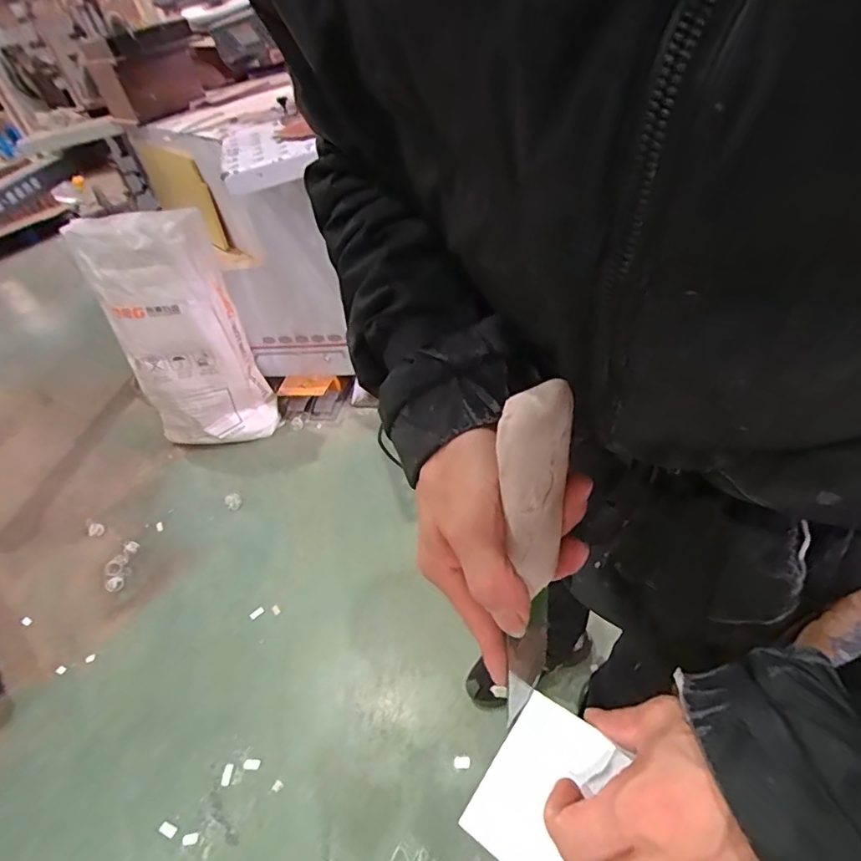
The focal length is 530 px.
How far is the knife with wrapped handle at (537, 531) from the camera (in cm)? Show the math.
Edge pixels: (539, 384), (509, 726)
Actual size ≈ 17.0 cm
Size in the image = √((539 − 509)² + (726 − 384)²) = 343 px
Depth = focal length × actual size ÷ size in the image = 530 × 17.0 ÷ 343 = 26.3 cm
